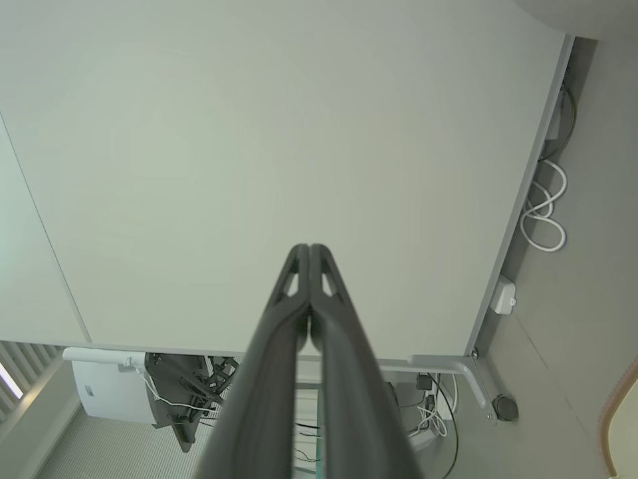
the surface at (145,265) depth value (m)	0.828
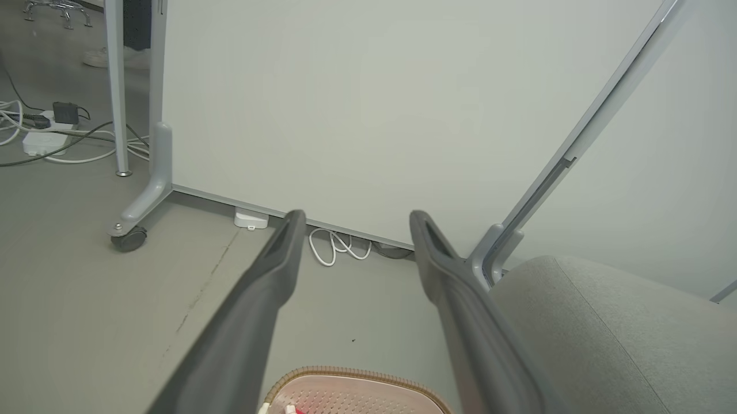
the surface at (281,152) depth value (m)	0.698
